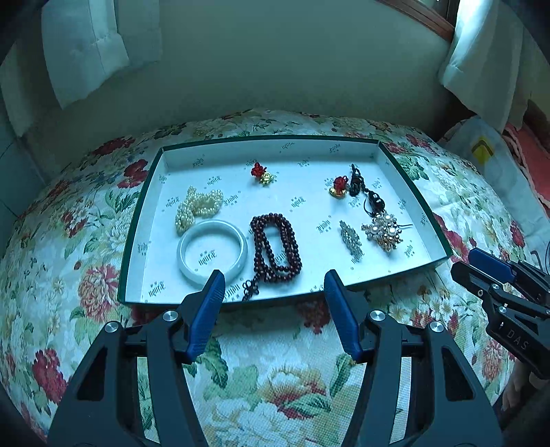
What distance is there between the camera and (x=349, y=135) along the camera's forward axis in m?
0.393

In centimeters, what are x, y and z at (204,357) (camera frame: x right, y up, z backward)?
(-5.7, -11.0, -14.0)

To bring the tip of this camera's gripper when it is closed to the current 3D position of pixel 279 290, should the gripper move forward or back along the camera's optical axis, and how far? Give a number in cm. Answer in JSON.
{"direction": "forward", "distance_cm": 4.9}

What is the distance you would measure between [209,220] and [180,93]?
356mm

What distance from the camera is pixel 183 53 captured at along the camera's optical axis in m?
0.307

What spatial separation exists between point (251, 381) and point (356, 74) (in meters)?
0.620

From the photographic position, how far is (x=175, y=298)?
16.6 centimetres

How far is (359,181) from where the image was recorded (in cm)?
26.0

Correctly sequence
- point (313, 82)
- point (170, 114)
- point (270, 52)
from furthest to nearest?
point (313, 82) > point (170, 114) > point (270, 52)

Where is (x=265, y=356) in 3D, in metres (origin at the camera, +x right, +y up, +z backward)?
(-0.008, -0.107, -0.145)

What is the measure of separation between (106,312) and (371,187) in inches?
13.85

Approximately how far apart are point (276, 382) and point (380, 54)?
66.7 cm

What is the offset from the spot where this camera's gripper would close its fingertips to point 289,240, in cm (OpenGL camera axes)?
(1.5, 1.7, -7.2)

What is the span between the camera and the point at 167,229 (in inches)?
8.24

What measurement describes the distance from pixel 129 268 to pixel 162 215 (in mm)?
84

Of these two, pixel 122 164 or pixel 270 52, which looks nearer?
pixel 122 164

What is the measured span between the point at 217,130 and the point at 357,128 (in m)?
0.303

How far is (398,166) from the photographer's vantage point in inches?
10.07

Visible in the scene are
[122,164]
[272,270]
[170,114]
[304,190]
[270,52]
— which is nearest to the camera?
[272,270]

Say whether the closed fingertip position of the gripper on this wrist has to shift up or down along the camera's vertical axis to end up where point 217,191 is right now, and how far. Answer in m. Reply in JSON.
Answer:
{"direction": "up", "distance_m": 0.069}

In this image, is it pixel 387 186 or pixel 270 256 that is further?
pixel 387 186

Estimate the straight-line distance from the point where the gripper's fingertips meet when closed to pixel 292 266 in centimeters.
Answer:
5.5

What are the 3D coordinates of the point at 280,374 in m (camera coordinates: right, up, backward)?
(0.004, -0.121, -0.136)

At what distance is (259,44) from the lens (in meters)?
0.332

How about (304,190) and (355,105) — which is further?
(355,105)

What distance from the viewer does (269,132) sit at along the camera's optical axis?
1.120ft

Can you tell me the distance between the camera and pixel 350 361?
142mm
